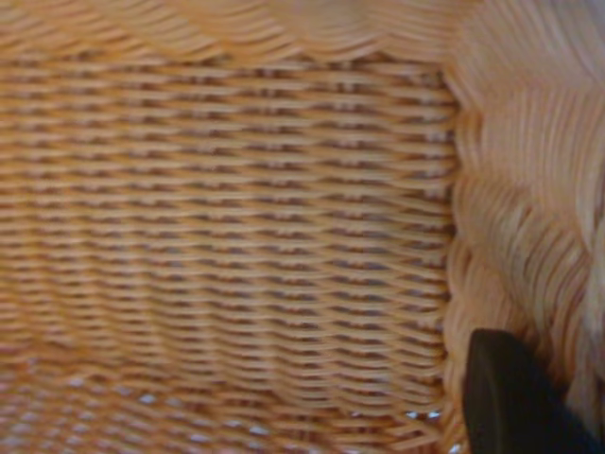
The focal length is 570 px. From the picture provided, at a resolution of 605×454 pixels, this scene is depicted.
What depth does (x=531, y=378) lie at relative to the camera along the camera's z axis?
0.104 m

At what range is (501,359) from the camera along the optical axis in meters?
0.110

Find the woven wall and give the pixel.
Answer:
[227,207]

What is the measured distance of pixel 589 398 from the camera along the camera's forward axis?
0.351 feet

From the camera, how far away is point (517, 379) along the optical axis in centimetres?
10.3

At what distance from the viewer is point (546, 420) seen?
0.298ft

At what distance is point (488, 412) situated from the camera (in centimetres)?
10.4
